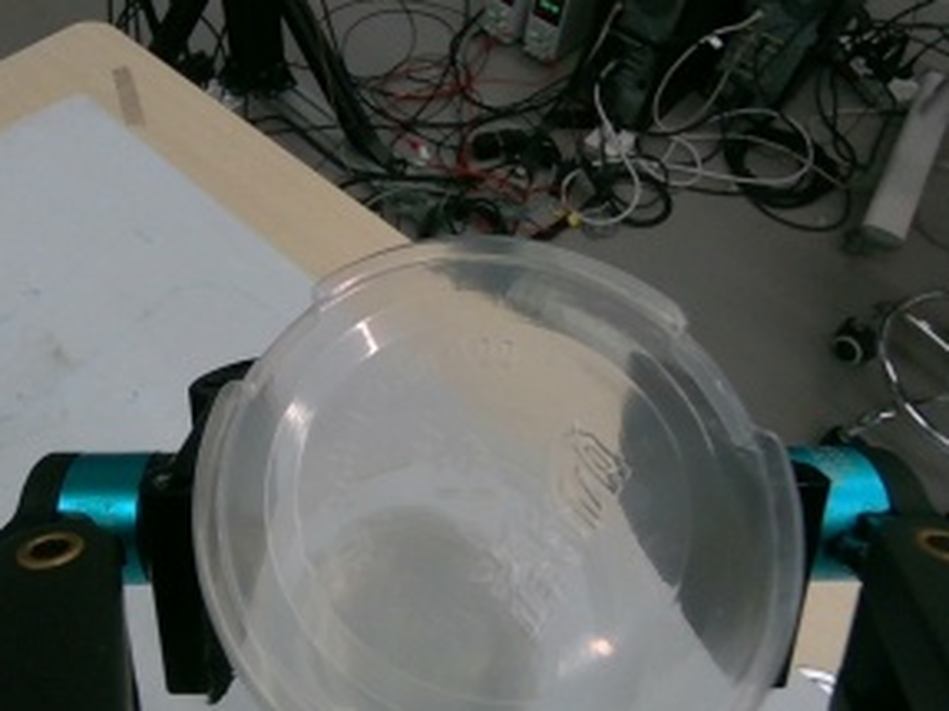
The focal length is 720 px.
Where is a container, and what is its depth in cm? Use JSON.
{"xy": [497, 530], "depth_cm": 8.5}
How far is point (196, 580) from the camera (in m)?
0.085
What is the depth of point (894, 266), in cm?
127.0
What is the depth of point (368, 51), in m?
1.579
